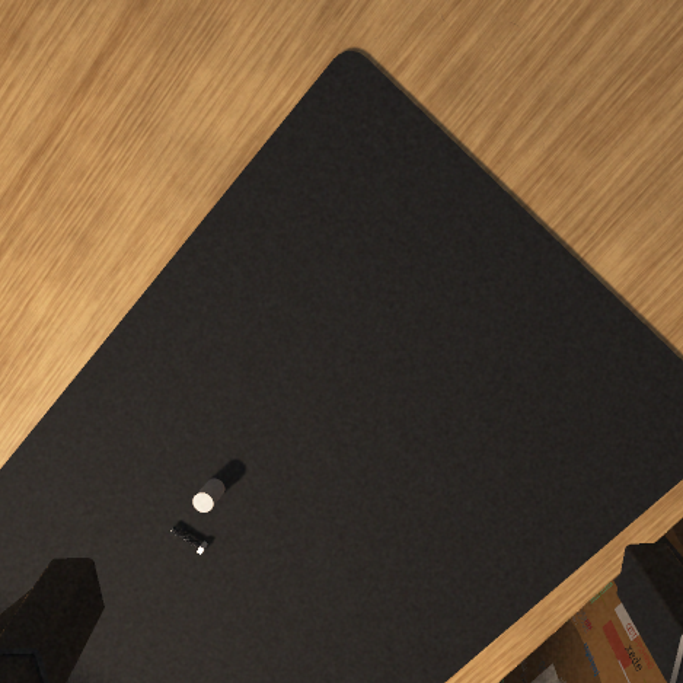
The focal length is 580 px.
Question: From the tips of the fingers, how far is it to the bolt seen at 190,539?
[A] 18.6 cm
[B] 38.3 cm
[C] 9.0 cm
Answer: [B]

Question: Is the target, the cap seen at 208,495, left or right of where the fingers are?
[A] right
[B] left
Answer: [B]

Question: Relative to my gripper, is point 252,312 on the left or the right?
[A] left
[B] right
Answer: [A]

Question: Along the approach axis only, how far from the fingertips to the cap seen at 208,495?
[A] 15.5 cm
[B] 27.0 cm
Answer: [B]

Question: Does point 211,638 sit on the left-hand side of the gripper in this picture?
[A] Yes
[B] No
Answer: [A]

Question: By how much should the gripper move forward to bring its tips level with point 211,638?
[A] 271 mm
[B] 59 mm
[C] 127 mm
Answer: [A]

